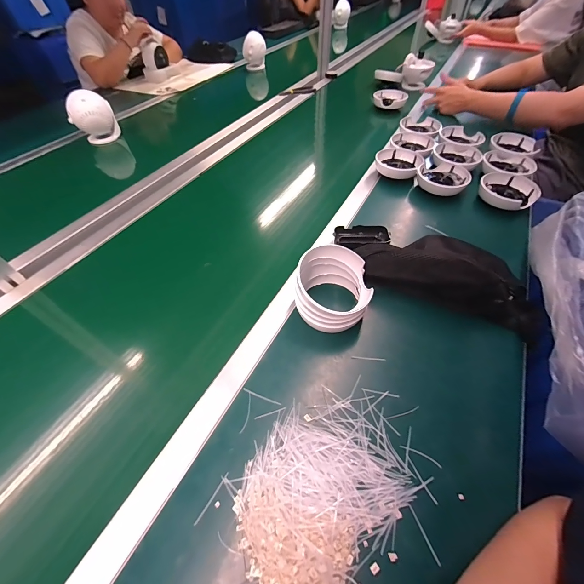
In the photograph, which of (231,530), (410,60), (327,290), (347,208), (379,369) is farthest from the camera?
(410,60)

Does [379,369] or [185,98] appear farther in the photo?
[185,98]

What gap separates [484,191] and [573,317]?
16.80 inches

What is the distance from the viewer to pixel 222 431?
0.356m

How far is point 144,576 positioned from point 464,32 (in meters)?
2.710

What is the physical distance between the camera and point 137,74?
1.336 m

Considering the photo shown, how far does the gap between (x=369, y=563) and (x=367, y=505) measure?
4.7 centimetres

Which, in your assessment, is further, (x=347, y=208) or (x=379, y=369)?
(x=347, y=208)

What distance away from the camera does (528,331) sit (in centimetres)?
42.9

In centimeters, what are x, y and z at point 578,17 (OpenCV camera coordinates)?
(161.2, -154.5, 155.0)

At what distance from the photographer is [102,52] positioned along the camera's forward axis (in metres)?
1.282

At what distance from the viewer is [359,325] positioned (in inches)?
17.42

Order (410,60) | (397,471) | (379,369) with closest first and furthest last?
1. (397,471)
2. (379,369)
3. (410,60)

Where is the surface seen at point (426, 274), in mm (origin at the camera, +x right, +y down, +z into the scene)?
(219, -28, 449)

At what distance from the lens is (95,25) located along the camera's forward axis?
1.253 meters

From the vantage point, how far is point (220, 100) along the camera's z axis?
60.67 inches

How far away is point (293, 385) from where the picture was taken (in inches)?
15.50

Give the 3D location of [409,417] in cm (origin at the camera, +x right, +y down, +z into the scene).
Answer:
(15.5, 16.6, 36.4)

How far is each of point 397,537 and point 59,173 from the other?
119.5 centimetres

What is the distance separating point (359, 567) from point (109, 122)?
4.007ft

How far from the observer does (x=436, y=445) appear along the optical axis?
34.6 centimetres

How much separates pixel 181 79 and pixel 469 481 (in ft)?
5.542

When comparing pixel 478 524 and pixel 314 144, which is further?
pixel 314 144
